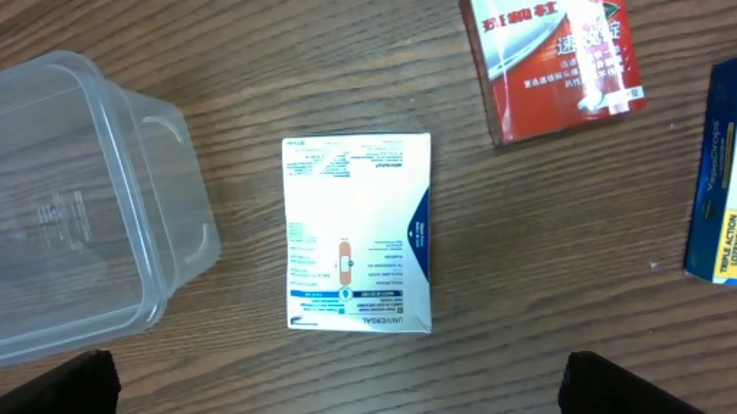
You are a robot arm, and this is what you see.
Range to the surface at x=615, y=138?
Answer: Close to 271 millimeters.
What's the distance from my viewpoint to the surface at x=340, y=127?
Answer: Approximately 286 millimeters.
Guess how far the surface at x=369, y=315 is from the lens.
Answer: Estimated at 257 millimeters.
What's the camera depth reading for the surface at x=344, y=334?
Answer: Around 299 millimeters.
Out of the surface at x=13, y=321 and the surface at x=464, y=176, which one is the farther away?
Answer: The surface at x=13, y=321 is farther.
